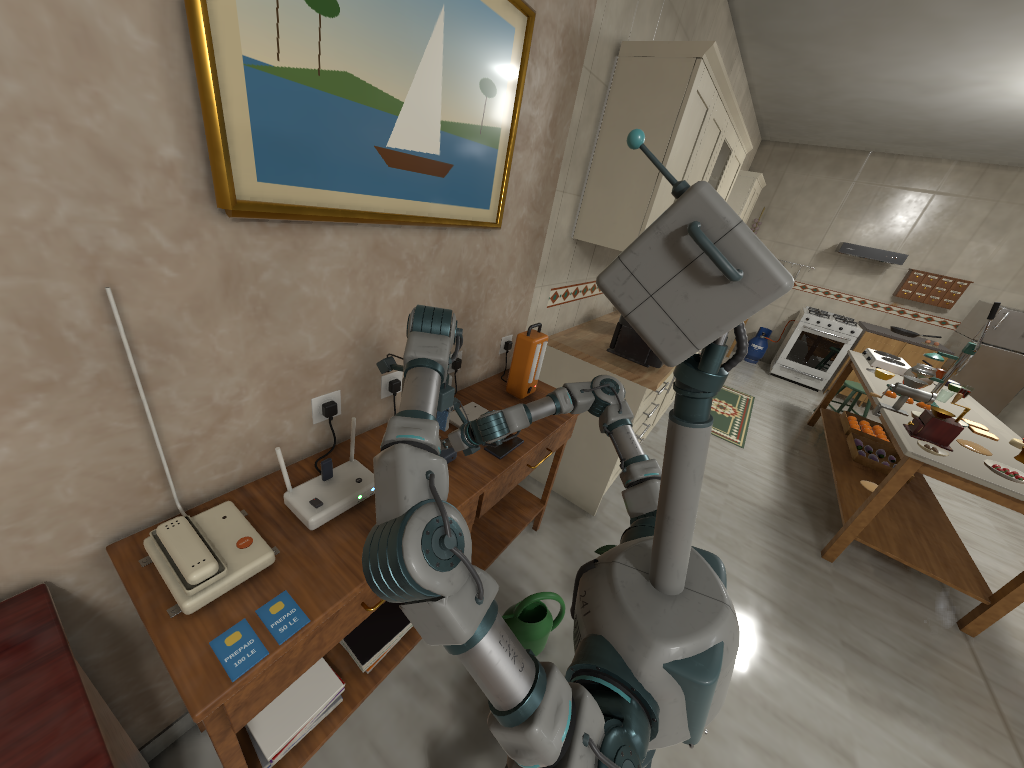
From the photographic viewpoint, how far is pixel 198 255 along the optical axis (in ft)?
2.188

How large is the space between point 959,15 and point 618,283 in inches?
120.11

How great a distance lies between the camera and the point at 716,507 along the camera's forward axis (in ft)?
7.975

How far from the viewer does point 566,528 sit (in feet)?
6.689

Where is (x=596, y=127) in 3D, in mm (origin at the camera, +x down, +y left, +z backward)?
(-1074, -354, -1548)

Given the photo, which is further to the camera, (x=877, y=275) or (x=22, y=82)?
(x=877, y=275)

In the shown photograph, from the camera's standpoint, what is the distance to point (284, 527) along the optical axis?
2.722 ft

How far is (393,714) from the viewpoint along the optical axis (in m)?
1.217

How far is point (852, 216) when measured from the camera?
14.977 feet

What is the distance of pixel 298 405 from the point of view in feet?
3.136

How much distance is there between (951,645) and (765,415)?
2282 mm

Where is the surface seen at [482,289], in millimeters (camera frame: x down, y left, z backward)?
(-352, 110, -1377)

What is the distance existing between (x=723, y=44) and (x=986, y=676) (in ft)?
12.052

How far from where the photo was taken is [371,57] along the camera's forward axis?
74.9 cm

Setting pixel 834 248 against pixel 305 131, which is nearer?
pixel 305 131

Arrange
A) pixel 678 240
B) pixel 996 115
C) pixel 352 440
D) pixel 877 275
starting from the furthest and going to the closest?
pixel 877 275, pixel 996 115, pixel 352 440, pixel 678 240

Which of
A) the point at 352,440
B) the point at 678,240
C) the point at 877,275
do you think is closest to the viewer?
the point at 678,240

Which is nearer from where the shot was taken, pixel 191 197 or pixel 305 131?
pixel 191 197

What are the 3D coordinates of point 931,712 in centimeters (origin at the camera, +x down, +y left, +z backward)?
(137.3, -175.3, -154.5)

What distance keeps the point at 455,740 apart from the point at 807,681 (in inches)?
58.29

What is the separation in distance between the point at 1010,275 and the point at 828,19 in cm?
420.1

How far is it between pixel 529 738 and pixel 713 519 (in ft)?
7.765

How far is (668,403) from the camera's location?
10.354 ft
